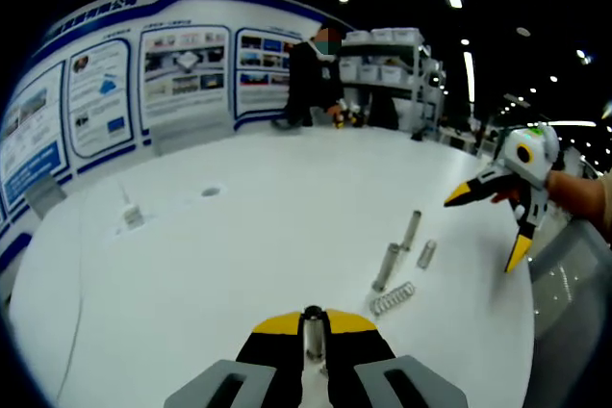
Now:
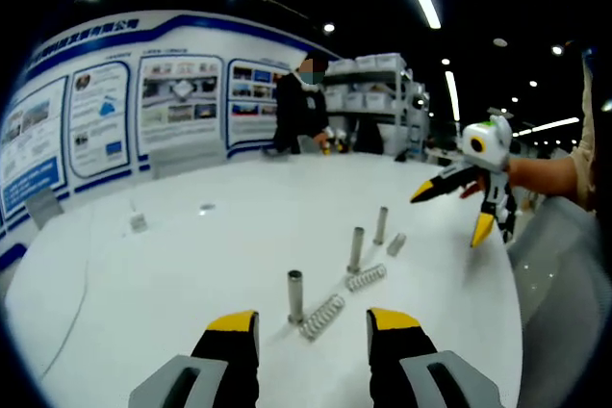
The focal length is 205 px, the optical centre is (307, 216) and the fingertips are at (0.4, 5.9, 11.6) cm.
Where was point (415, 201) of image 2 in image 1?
[448, 205]
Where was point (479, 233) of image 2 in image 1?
[516, 257]
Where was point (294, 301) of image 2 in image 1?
[315, 338]
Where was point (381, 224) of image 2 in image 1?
[412, 230]
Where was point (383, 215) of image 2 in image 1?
[416, 220]
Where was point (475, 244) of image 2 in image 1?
[510, 269]
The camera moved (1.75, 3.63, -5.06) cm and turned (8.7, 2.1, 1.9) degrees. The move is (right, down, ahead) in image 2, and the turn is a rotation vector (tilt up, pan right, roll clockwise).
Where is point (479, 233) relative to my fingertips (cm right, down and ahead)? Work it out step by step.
In image 1: (516, 257)
Lens distortion: too large to triangulate
Estimated depth ≈ 18.2 cm
Right of the camera ≈ 20.8 cm
Down from the camera ≈ 2.0 cm
Offset = (right, down, depth) - fingertips = (20.8, 2.0, 18.2) - (0.4, 5.9, 11.6) = (20.4, -3.9, 6.6) cm
If I closed now, would that point be between the fingertips? no
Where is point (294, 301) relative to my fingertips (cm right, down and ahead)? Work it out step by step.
In image 1: (315, 338)
Lens distortion: too large to triangulate
Estimated depth ≈ 15.4 cm
Right of the camera ≈ -1.0 cm
Down from the camera ≈ 6.8 cm
Offset = (right, down, depth) - fingertips = (-1.0, 6.8, 15.4) - (0.4, 5.9, 11.6) = (-1.4, 0.9, 3.8) cm
If I closed now, would that point be between the fingertips? no
